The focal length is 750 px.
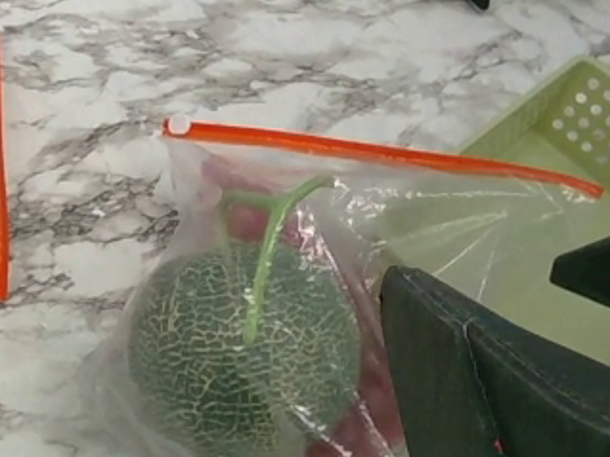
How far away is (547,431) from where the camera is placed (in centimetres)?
8.7

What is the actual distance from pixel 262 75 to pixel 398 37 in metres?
0.157

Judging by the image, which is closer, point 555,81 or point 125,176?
point 125,176

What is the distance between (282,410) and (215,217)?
105 mm

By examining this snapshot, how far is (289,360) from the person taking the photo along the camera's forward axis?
13.48 inches

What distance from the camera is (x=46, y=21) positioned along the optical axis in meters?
0.572

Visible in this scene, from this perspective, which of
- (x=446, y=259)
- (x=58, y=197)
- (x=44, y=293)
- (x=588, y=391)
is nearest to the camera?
(x=588, y=391)

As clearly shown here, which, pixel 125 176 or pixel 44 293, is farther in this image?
pixel 125 176

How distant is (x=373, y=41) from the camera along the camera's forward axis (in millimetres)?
686

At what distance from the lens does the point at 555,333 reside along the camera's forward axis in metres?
0.554

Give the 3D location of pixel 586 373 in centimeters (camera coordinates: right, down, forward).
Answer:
(3.4, 1.7, 9.7)

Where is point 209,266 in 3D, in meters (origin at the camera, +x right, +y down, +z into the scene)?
(-0.046, 0.018, 0.359)

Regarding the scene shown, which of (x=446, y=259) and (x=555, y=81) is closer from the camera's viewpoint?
(x=446, y=259)

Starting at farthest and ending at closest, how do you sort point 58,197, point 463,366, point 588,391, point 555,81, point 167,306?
point 555,81
point 58,197
point 167,306
point 463,366
point 588,391

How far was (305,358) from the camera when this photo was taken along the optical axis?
1.134 ft

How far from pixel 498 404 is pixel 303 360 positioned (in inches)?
9.77

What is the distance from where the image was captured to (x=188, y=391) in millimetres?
342

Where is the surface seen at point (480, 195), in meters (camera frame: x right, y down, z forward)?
(0.089, -0.017, 0.400)

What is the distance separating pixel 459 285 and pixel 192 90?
0.289 metres

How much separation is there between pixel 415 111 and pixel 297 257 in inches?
12.84

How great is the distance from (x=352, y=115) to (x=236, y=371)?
13.04 inches

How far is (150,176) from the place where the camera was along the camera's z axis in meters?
0.518

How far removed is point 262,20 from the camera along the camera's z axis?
654 millimetres
